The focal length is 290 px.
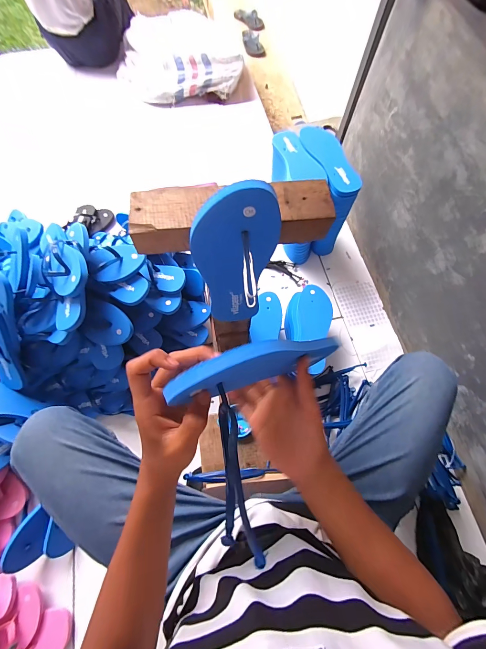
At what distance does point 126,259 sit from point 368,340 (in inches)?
26.82

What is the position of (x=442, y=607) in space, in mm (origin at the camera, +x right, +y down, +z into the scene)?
(209, 295, 301)

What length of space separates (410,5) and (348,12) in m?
1.376

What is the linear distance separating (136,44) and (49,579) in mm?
1753

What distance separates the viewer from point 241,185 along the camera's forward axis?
24.5 cm

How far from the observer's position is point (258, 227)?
0.930 feet

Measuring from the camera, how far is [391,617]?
0.796 feet

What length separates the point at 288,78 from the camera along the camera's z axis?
57.96 inches

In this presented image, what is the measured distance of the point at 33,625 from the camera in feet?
1.853

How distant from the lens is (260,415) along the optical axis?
1.183ft

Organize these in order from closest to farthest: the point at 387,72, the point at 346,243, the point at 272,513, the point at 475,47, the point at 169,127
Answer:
1. the point at 272,513
2. the point at 475,47
3. the point at 387,72
4. the point at 346,243
5. the point at 169,127

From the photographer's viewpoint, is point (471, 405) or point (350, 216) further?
point (350, 216)

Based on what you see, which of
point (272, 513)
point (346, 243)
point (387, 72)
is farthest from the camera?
point (346, 243)

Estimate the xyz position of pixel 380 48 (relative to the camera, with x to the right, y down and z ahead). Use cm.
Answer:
(33.7, -67.5, 70.6)

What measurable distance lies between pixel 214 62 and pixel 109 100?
453 mm

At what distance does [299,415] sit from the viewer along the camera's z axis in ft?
1.072

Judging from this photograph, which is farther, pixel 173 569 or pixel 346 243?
pixel 346 243

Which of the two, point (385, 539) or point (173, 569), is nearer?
point (385, 539)

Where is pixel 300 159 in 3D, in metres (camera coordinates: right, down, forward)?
(0.145, -0.420, 0.736)

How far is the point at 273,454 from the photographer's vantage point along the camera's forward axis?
1.114 feet

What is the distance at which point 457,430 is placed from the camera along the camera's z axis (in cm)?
67.8

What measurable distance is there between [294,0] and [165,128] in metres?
1.351

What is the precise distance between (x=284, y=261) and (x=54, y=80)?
132.7 centimetres
